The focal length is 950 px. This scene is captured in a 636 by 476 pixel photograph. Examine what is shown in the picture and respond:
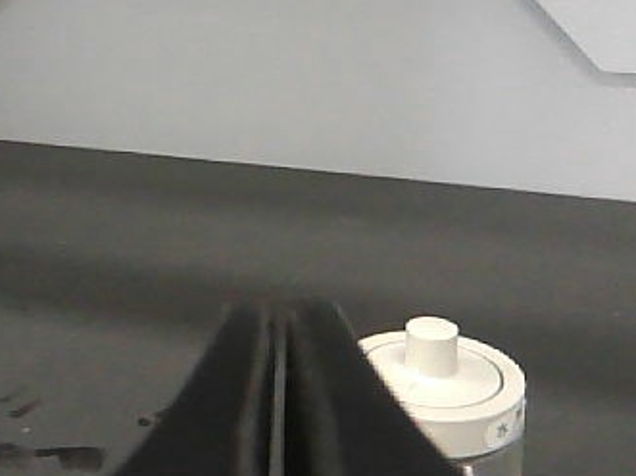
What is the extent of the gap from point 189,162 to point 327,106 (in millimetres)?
170

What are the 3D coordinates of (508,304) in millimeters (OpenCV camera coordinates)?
(136, 46, 692)

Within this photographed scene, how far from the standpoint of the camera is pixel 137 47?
1016 millimetres

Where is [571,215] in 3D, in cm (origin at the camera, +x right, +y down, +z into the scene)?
(23.4, -2.1, 88.7)

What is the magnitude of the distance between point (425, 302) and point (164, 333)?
189mm

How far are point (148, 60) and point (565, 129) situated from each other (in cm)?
44.4

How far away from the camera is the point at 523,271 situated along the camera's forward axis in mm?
752

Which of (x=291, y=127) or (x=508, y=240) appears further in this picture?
(x=291, y=127)

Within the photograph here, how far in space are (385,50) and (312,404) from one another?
2.880 ft

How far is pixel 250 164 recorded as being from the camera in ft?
3.382

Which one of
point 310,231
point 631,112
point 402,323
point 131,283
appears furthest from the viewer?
point 631,112

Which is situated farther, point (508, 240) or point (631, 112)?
point (631, 112)

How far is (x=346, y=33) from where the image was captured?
3.108ft

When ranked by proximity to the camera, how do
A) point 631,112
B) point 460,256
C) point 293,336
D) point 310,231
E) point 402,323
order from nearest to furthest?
point 293,336 < point 402,323 < point 460,256 < point 310,231 < point 631,112

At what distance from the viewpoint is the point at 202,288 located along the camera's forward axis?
0.703 meters

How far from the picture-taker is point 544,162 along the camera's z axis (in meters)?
0.945

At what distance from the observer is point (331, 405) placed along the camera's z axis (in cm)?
9.1

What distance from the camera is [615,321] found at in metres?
0.667

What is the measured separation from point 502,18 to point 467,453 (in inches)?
23.70

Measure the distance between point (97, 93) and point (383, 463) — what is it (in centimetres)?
101.7

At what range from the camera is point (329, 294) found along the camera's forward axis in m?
0.699

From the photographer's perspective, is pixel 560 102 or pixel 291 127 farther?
pixel 291 127

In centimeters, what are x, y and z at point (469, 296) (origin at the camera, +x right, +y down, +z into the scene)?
(11.1, 4.2, 70.5)
